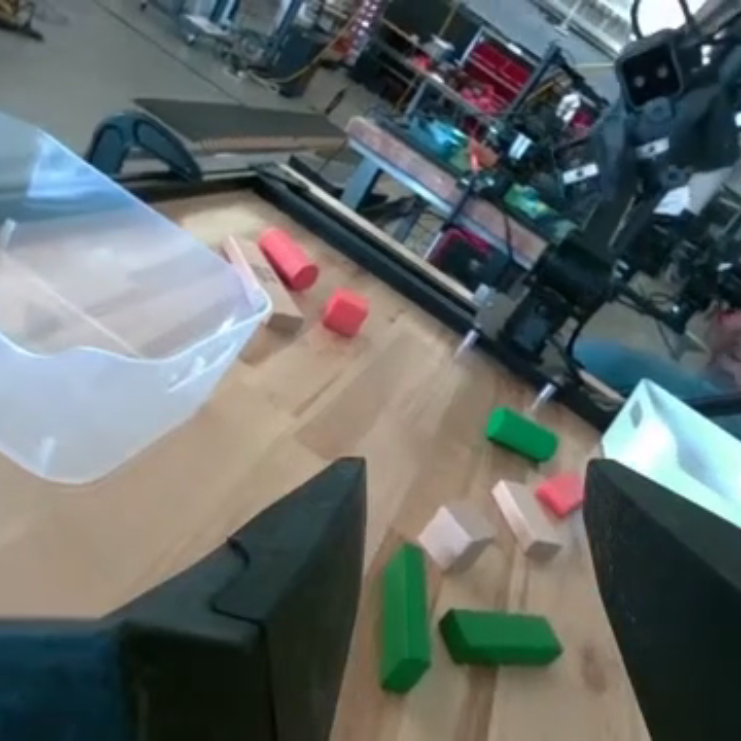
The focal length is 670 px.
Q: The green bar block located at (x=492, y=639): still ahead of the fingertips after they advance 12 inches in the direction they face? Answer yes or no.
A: no
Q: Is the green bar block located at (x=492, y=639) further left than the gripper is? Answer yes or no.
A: no
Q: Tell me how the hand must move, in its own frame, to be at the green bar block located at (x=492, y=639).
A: right 1.0 inches, down 7.9 inches, forward 7.6 inches
